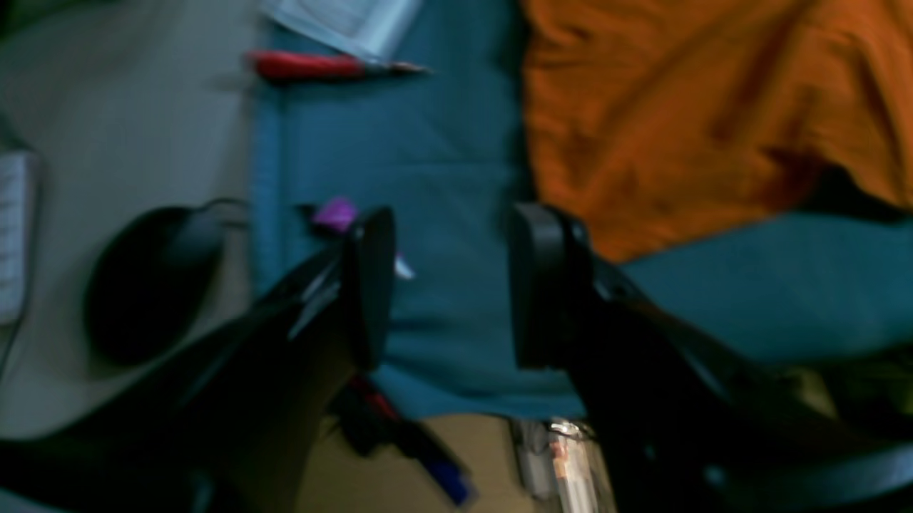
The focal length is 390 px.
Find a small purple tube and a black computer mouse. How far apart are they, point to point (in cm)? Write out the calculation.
Small purple tube: at (335, 214), depth ≈ 27.9 cm
Black computer mouse: at (153, 278), depth ≈ 25.5 cm
Gap across the image ≈ 12.2 cm
Depth gap = 27.9 - 25.5 = 2.4 cm
Straight-line distance = √(gap across the image² + depth gap²) = √(12.2² + 2.4²) = 12.4 cm
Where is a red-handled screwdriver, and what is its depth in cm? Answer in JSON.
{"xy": [321, 65], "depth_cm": 30.0}
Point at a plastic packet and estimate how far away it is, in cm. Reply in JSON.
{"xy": [349, 22], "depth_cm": 31.6}
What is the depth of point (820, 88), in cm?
31.8
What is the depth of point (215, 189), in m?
0.29
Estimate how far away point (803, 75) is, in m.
0.32
